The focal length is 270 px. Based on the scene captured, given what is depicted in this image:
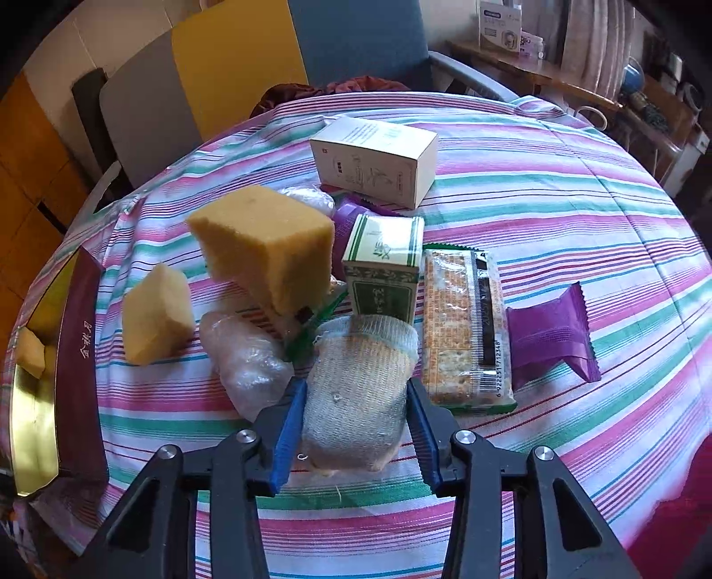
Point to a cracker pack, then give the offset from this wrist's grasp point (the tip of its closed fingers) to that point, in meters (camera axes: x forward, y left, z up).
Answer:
(465, 330), offset (0.010, -0.059, 0.027)

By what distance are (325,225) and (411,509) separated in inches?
6.00

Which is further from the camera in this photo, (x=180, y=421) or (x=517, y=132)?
(x=517, y=132)

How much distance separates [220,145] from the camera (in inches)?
12.33

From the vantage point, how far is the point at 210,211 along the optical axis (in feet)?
0.428

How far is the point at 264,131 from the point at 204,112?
57.5cm

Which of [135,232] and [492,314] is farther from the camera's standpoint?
[135,232]

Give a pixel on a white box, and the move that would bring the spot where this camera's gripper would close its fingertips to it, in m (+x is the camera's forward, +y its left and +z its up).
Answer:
[376,161], offset (0.057, -0.016, 0.152)

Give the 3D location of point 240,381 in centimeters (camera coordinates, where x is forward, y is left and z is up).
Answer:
(13.0, 5.9, -3.6)

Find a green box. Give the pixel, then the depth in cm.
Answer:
[385,265], 10.3 cm

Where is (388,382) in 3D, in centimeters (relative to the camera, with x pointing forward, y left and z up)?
(10.8, -1.4, -2.8)

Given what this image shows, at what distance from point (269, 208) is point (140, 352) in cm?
13.8

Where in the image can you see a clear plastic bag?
[249, 361]

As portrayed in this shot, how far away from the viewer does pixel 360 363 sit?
0.110 metres

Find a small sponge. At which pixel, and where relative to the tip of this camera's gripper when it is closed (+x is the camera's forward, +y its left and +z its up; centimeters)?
(156,314), offset (2.7, 14.1, 3.5)

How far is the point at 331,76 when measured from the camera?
0.569m

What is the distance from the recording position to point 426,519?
0.111 meters

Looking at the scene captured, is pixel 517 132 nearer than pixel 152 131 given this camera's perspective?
Yes

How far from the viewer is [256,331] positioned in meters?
0.141

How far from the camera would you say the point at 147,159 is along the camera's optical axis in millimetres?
650

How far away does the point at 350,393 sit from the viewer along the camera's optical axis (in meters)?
0.104

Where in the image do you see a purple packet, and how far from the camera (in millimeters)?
(550, 336), 114 millimeters

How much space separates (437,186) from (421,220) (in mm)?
139
